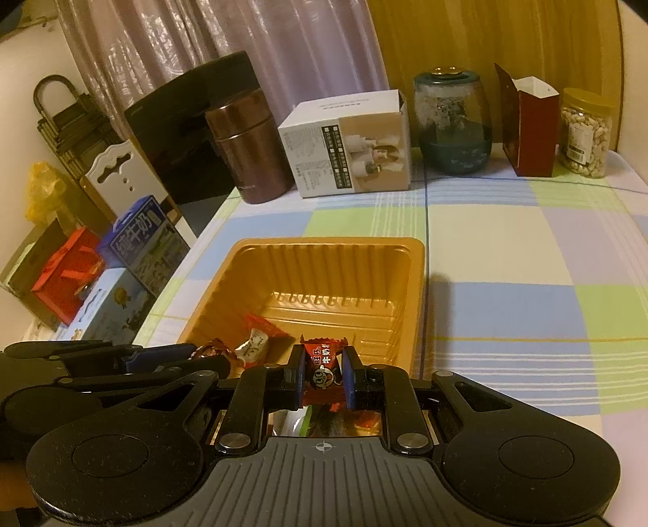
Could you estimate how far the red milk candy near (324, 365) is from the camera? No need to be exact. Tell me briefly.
Approximately 128 mm.
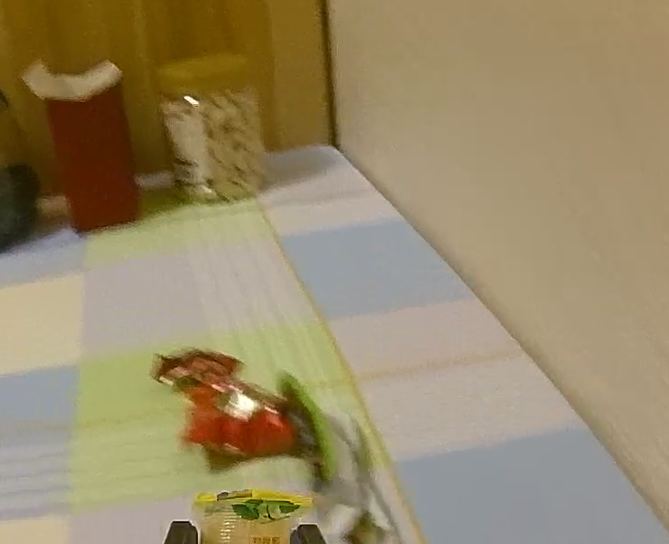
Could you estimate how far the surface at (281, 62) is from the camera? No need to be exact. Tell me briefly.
Approximately 754 mm.
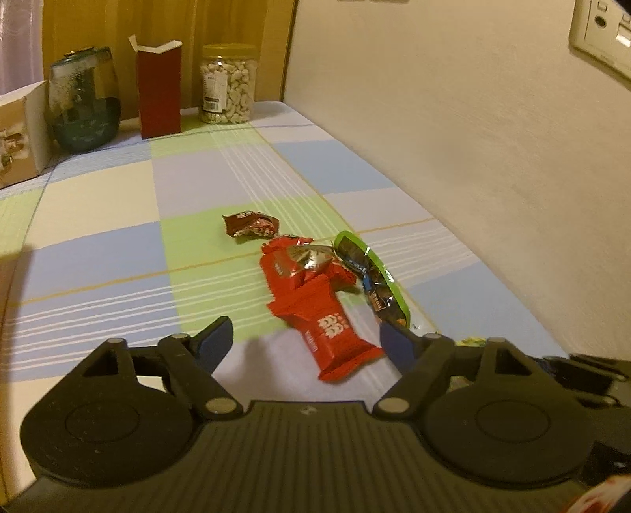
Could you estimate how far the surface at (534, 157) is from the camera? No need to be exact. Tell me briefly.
Approximately 203 mm.
